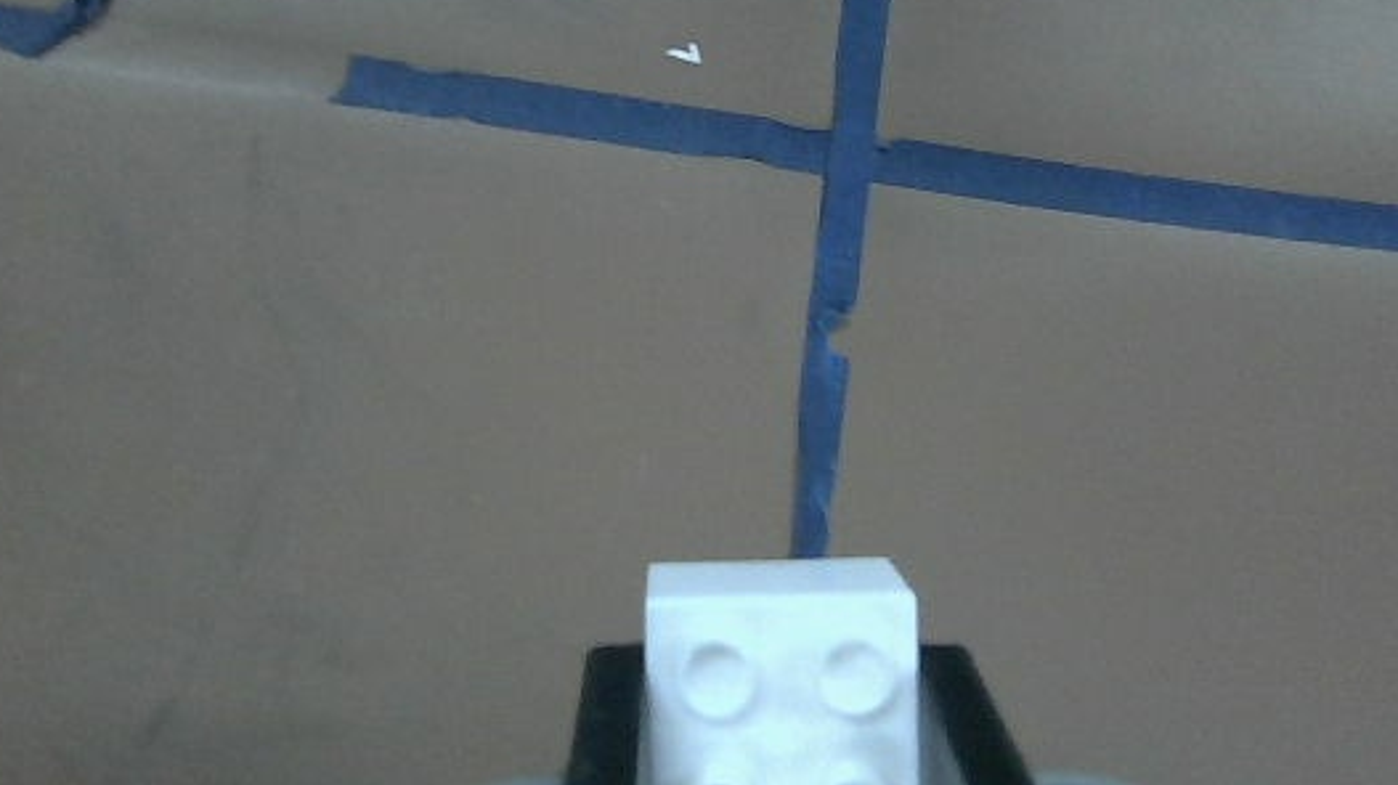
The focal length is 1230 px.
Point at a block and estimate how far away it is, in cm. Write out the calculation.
Location: (778, 743)
Edge pixels: (646, 717), (917, 713)
Span in pixels = √((917 - 646)² + (717 - 713)²) = 271 px
Actual span ≈ 3.1 cm
Distance from the camera = focal length × actual span / span in pixels = 1230 × 3.1 / 271 = 14.1 cm
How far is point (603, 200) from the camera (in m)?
0.252
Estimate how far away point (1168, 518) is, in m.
0.263
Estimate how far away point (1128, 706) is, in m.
0.261
